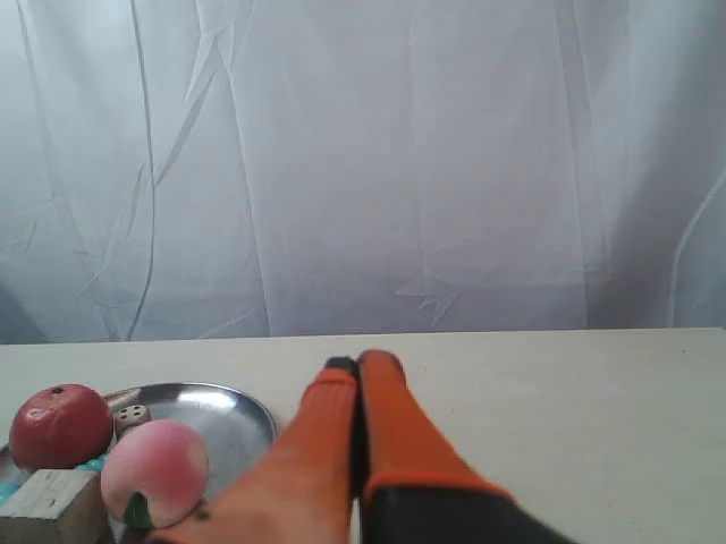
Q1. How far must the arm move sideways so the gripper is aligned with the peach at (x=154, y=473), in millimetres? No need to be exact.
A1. left by 146

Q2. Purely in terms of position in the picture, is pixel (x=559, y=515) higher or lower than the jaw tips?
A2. lower

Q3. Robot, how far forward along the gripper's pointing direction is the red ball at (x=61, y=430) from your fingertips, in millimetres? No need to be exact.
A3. 291

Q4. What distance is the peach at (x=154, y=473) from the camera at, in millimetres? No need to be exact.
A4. 407

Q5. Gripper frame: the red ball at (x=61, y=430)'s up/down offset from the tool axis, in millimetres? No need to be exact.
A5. down by 235

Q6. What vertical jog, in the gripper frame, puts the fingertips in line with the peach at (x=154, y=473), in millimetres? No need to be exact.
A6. down by 222

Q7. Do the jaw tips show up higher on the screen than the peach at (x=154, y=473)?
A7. yes

